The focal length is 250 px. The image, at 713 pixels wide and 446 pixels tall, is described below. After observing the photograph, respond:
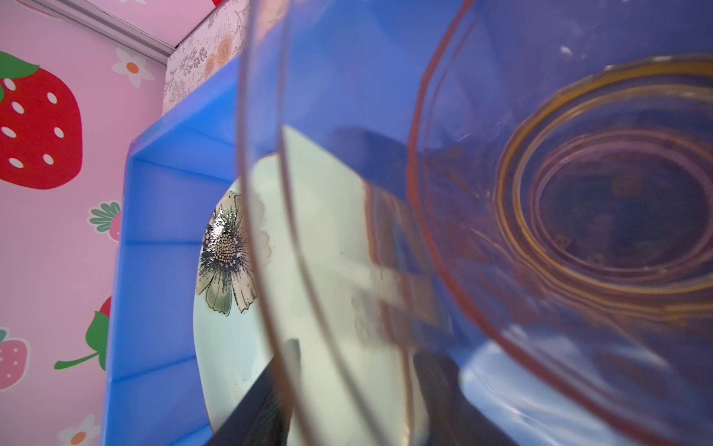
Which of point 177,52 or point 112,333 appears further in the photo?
point 177,52

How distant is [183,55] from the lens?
42.9cm

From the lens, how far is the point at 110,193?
47.0 cm

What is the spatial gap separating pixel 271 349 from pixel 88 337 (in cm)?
55.9

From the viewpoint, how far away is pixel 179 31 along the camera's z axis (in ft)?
1.495

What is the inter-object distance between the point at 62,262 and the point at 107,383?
1.293 feet

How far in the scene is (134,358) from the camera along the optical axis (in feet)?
0.637

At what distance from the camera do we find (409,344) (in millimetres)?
105

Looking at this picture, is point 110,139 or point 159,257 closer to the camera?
point 159,257

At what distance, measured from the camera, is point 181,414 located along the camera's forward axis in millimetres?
216

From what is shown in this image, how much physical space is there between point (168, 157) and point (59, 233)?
1.383ft

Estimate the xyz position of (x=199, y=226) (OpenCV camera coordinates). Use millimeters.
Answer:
(-142, 8, 233)

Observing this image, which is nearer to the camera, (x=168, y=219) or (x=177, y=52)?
(x=168, y=219)

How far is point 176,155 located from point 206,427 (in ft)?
0.744

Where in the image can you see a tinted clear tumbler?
[579,193]

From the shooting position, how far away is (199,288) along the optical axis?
0.221 meters

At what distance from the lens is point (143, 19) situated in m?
0.442

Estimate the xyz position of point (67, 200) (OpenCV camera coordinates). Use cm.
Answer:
(-48.6, -2.6, 42.6)
